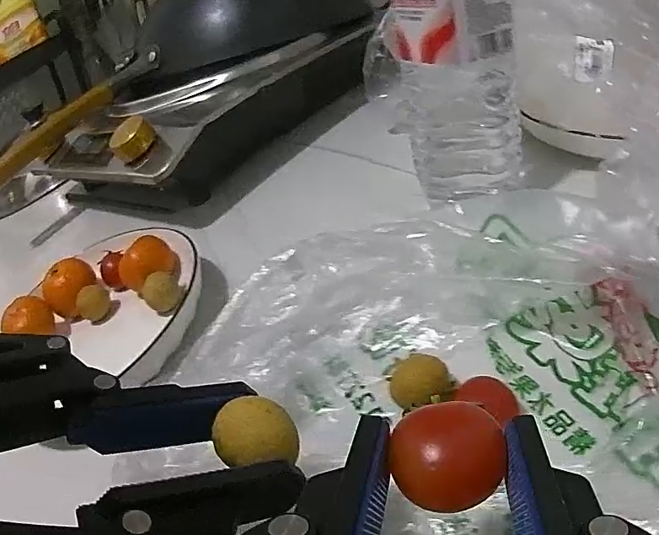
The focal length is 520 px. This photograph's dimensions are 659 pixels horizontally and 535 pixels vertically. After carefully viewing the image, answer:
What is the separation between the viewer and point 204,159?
1.395ft

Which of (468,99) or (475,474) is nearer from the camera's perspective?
(475,474)

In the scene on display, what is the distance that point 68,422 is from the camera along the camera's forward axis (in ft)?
0.448

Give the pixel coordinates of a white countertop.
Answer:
[318, 163]

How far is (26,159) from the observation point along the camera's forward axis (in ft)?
1.523

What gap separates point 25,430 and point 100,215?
0.434m

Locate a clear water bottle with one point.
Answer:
(452, 78)

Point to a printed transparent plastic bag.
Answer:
(537, 350)

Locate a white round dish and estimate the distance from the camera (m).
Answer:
(580,121), 0.317 m

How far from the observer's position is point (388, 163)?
41.8 centimetres

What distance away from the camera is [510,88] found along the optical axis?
273mm

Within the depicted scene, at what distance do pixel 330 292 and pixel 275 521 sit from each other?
0.594 feet

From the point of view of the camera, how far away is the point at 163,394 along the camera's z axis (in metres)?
0.146

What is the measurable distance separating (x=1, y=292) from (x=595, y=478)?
21.24 inches

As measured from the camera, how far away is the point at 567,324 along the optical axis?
0.744 feet

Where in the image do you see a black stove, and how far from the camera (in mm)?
(251,113), 449 mm

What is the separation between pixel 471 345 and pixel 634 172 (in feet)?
0.371

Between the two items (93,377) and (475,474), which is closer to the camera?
(475,474)

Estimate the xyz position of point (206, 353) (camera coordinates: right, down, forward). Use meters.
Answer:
(-0.059, 0.039, 0.236)

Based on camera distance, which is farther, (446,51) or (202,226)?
(202,226)

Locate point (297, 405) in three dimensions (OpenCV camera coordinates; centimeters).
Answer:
(-1.6, 6.5, 24.1)

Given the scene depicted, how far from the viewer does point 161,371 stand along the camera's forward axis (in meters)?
0.283

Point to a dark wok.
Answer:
(251,3)
